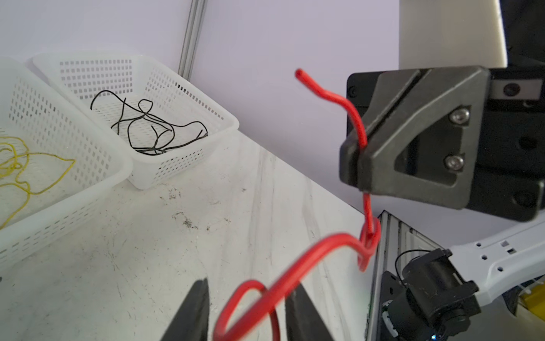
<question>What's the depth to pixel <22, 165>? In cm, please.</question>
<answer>Estimated at 37.8 centimeters.</answer>
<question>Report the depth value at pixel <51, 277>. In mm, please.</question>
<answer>I'd estimate 309 millimeters.</answer>
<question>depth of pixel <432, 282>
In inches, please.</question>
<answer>It's about 15.5 inches away.</answer>
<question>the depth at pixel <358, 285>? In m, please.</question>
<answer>Depth: 0.515 meters.</answer>
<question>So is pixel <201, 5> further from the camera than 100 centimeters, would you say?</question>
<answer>No</answer>
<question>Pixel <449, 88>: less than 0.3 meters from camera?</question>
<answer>Yes</answer>
